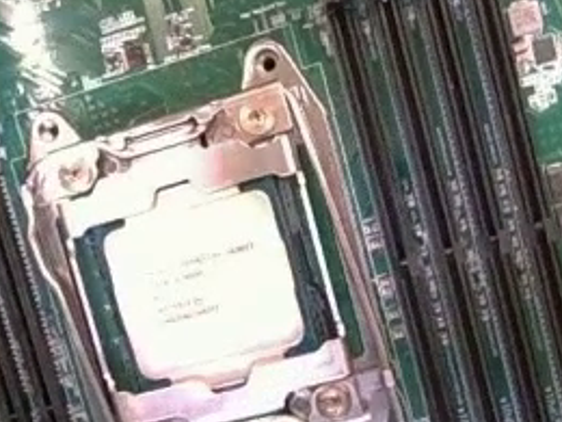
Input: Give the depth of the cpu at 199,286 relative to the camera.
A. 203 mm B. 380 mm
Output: A.
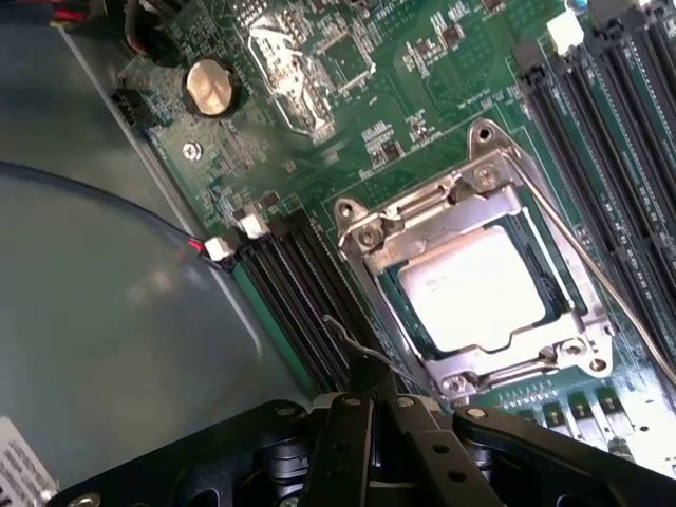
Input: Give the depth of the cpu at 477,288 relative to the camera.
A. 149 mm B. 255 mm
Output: A.
